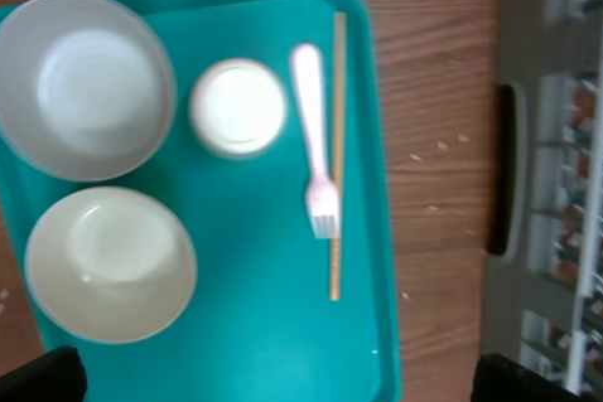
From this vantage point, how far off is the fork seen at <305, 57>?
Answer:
316 millimetres.
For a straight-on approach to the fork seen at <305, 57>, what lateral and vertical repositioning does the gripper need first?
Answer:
Right: 20 millimetres, up: 49 millimetres.
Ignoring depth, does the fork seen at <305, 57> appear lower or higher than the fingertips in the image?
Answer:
Higher.
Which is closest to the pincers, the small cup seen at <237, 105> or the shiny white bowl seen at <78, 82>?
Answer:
The small cup.
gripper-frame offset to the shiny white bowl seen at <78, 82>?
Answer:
Left: 150 millimetres, up: 33 millimetres, forward: 249 millimetres.
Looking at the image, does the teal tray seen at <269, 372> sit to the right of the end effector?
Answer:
No.
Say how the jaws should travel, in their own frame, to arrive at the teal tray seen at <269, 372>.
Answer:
Left: 10 millimetres, down: 222 millimetres, forward: 213 millimetres.
